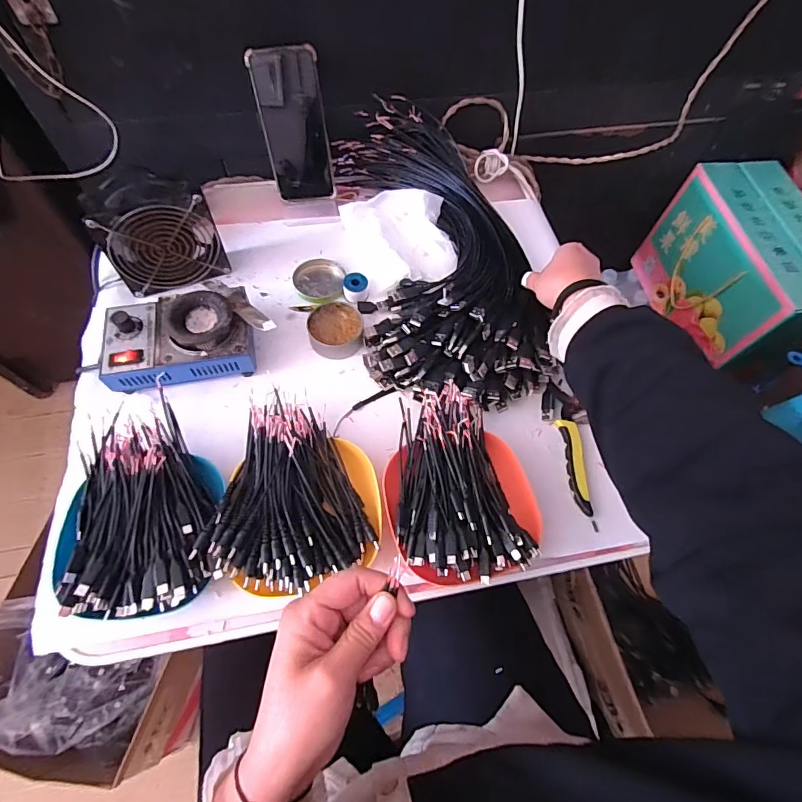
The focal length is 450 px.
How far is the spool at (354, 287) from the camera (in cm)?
55.4
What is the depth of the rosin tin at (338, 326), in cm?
52.6
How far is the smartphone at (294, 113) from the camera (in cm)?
56.4
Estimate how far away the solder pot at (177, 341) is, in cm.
49.1
